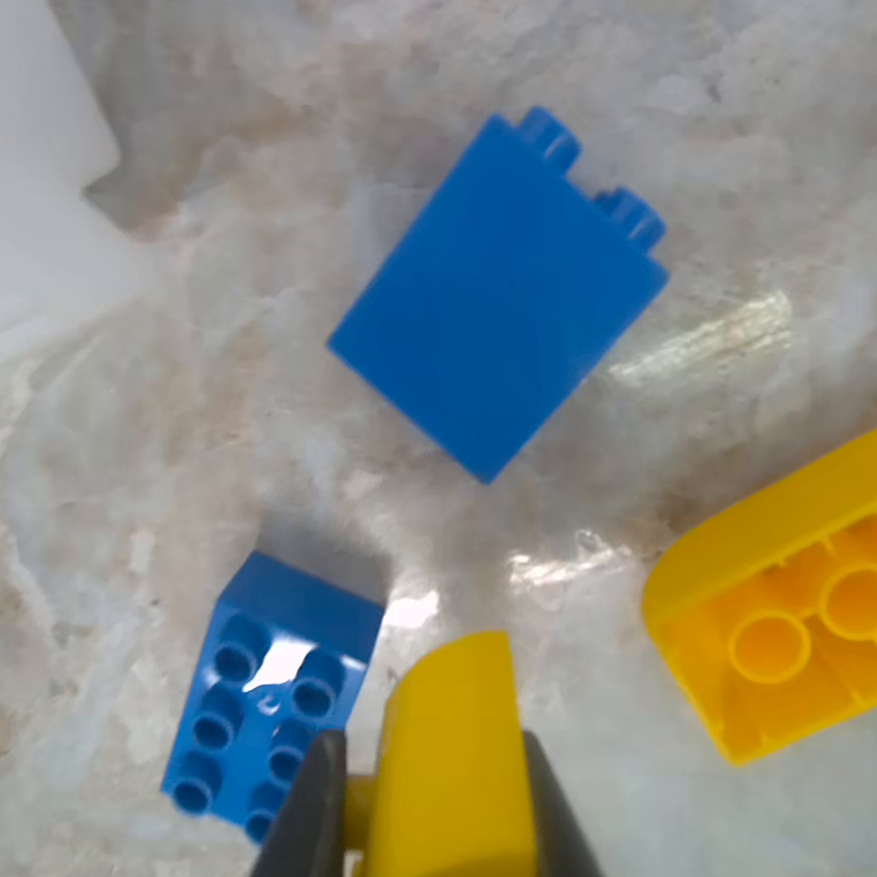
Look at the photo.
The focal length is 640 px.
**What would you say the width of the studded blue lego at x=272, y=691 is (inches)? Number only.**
1.2

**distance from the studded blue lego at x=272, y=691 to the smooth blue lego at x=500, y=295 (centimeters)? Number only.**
8.8

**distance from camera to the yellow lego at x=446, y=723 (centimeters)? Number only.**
8.4

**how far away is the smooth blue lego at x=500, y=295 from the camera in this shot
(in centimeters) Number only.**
9.0

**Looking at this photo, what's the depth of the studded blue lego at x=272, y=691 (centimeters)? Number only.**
12.7

